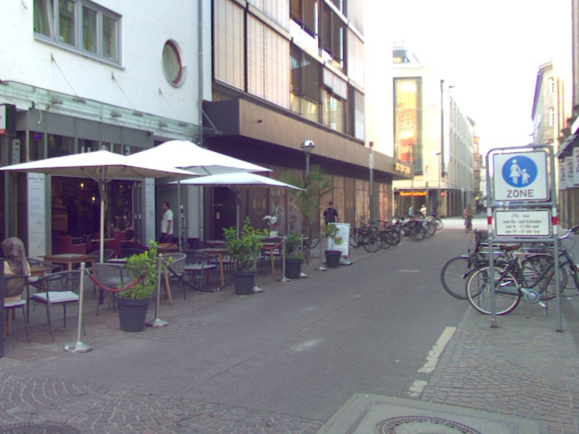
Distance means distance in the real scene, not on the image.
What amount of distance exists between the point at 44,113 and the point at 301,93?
15.5 metres

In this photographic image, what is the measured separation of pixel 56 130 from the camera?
443 inches

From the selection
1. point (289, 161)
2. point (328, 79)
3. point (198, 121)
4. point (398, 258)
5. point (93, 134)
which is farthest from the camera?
point (328, 79)

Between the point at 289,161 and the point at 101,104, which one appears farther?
the point at 289,161

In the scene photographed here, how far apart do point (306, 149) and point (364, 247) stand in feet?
14.2

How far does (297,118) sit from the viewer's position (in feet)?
82.4

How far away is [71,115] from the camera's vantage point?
1162 centimetres

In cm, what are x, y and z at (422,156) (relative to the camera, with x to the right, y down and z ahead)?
(1530, -693, 7055)

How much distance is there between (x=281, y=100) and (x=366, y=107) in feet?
47.5

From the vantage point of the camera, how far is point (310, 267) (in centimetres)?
1603

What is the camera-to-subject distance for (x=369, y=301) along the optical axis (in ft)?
32.7

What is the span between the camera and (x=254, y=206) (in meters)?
20.7

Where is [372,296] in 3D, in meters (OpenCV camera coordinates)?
(1.40, 1.35, 10.47)

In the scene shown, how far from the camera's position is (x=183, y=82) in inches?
631

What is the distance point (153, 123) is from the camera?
14.6 metres

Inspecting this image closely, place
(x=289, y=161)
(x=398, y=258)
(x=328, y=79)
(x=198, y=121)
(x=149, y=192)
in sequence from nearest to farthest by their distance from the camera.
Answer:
(x=149, y=192), (x=198, y=121), (x=398, y=258), (x=289, y=161), (x=328, y=79)

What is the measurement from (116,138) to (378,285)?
6706 millimetres

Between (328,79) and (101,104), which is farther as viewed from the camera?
(328,79)

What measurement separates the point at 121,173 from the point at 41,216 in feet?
7.60

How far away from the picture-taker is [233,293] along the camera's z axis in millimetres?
10520

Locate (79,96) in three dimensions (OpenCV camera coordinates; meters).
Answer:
(-4.49, -2.53, 11.78)

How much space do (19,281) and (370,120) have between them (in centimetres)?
3305

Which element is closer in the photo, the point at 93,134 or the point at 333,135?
the point at 93,134
